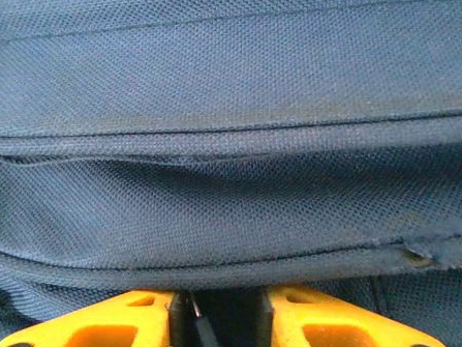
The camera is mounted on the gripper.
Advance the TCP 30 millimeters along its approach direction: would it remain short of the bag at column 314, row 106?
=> Nope.
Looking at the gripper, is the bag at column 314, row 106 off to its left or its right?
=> The answer is right.
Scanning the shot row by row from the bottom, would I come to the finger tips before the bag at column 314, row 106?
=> Yep.
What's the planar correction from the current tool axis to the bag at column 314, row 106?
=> The gripper should go 20 millimeters to the right and 41 millimeters up.
